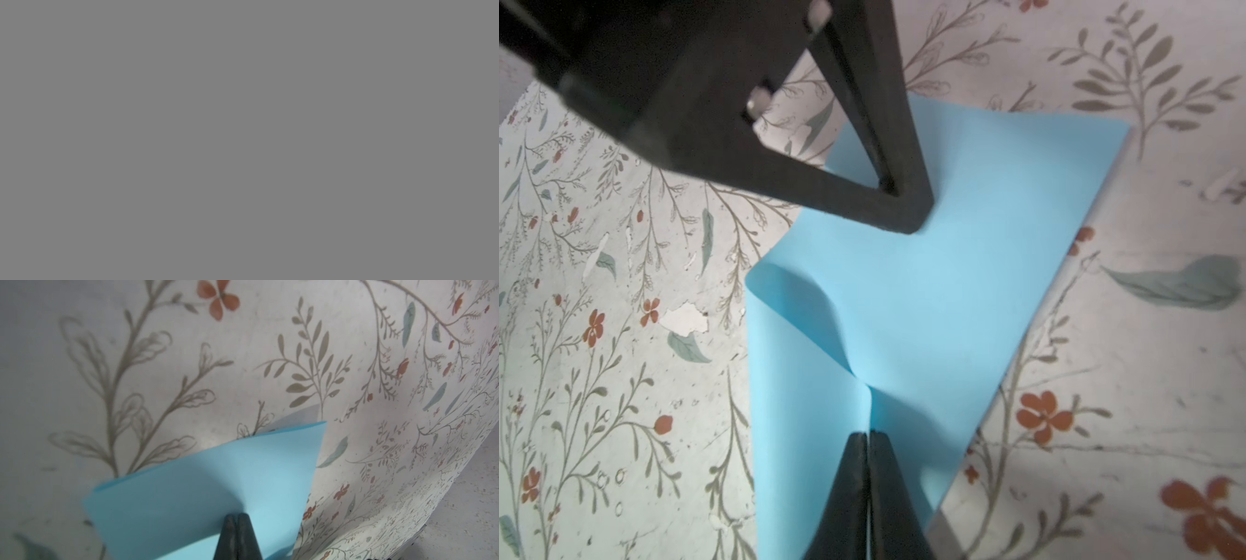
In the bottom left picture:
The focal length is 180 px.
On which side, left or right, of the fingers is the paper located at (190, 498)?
Left

